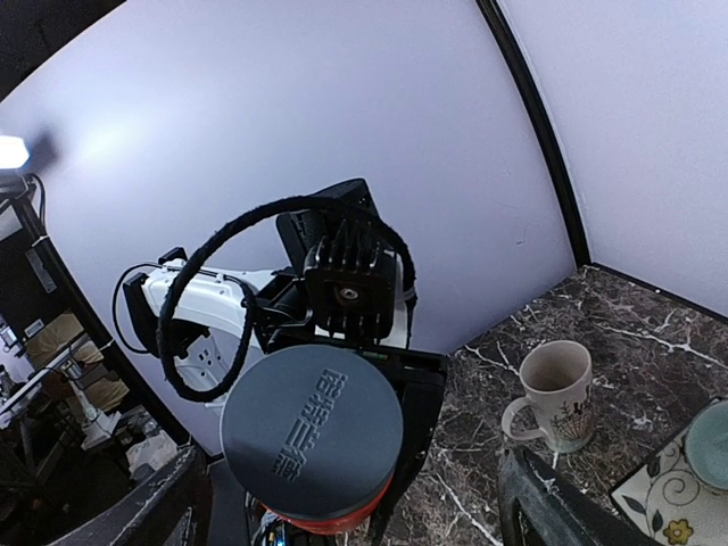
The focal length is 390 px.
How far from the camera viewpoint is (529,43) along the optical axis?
63.2cm

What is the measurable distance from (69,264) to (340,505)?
0.789 m

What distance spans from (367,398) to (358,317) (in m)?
0.065

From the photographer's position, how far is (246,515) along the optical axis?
596 mm

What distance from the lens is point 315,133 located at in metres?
0.670

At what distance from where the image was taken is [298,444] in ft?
0.324

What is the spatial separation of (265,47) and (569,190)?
693 mm

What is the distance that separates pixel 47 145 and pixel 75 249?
0.219m

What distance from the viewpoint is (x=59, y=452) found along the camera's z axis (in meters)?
2.761

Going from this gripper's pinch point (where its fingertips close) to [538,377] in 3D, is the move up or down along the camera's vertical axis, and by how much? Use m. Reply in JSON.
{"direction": "down", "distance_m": 0.081}

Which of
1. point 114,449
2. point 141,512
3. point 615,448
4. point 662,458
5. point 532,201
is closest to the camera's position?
point 141,512

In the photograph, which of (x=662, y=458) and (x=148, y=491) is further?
(x=662, y=458)

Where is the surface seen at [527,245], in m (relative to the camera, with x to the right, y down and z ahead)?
(0.385, -0.064, 0.806)

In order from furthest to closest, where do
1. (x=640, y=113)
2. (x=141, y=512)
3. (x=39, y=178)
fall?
(x=39, y=178)
(x=640, y=113)
(x=141, y=512)

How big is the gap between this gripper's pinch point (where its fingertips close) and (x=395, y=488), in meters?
0.103

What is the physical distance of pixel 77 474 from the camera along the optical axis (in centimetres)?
262.6

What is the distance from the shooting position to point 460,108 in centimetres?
70.4

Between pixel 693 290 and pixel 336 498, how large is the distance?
751 mm

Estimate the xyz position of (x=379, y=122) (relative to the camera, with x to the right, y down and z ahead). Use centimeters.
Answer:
(4.8, -28.0, 68.4)

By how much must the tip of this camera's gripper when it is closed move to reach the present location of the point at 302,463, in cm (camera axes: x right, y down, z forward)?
(-1.4, -0.1, 0.2)

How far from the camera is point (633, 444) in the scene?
387mm

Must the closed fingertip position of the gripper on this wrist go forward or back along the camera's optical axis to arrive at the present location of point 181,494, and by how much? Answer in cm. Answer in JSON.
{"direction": "back", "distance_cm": 1.7}

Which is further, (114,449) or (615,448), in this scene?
(114,449)

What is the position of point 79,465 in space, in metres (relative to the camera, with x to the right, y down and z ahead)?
(-2.607, 1.822, 2.759)

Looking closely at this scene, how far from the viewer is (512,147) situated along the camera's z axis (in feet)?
2.441

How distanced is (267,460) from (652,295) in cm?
75.7

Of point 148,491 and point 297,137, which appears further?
point 297,137
